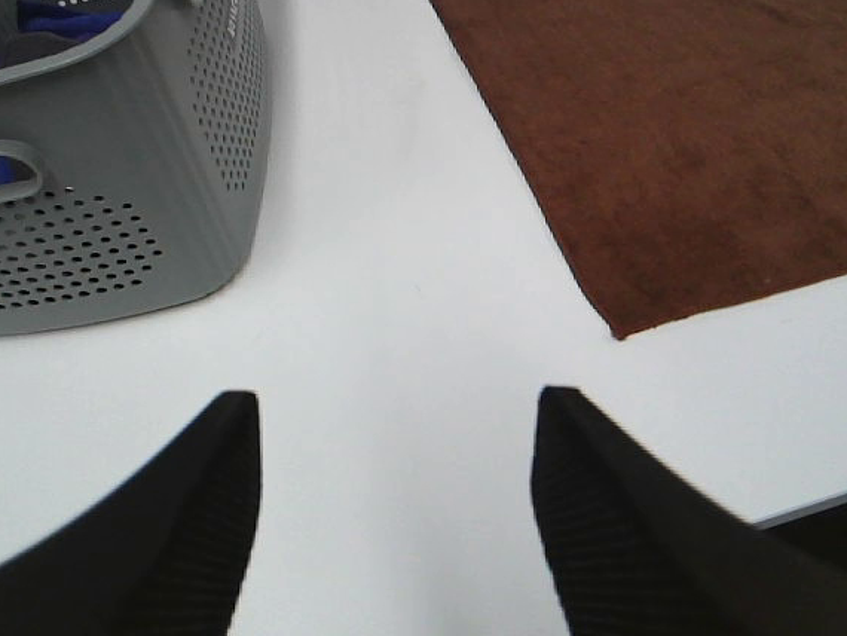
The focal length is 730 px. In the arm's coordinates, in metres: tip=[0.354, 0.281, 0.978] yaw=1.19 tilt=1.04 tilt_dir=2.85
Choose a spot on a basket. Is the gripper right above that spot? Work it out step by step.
Basket: pixel (100, 205)
Spot straight below the gripper: below the image
Error right in the image ≈ -0.170 m
Error up in the image ≈ 0.202 m
Image right, in the arm's axes = (cos(yaw), sin(yaw)) = (cos(1.19), sin(1.19)) = (0.372, 0.928)
Image up, in the arm's axes = (-sin(yaw), cos(yaw)) = (-0.928, 0.372)
Move = error right * image right + error up * image up = -0.170 * (0.372, 0.928) + 0.202 * (-0.928, 0.372) = (-0.251, -0.083) m
Target = tip + move = (0.354, 0.281) + (-0.251, -0.083) = (0.103, 0.198) m
Length of the move = sqrt((-0.251)^2 + (-0.083)^2) = 0.264 m
Lined up (within 0.02 m)? 0.264 >= 0.02, so no
